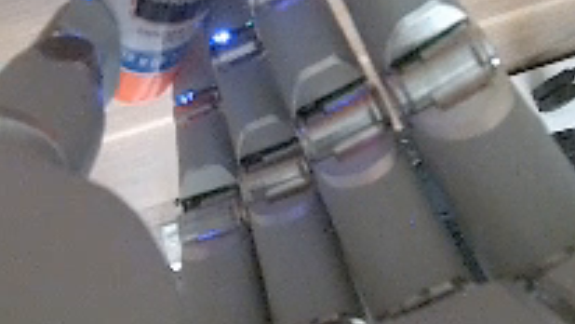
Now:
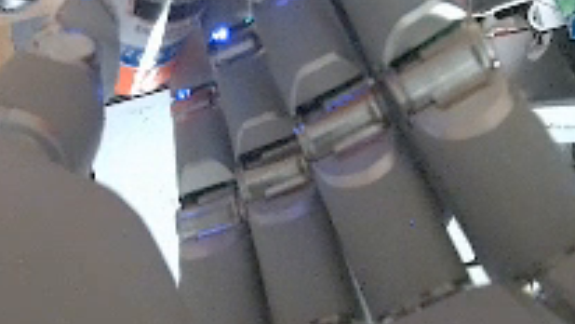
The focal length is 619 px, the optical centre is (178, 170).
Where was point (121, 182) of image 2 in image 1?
out of view
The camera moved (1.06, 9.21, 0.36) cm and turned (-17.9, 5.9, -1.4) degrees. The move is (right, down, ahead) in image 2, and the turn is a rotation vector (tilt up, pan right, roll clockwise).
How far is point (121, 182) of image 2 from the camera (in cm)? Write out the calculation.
Same point in image 1: out of view, so can't triangulate
Depth by eye: about 195.5 cm
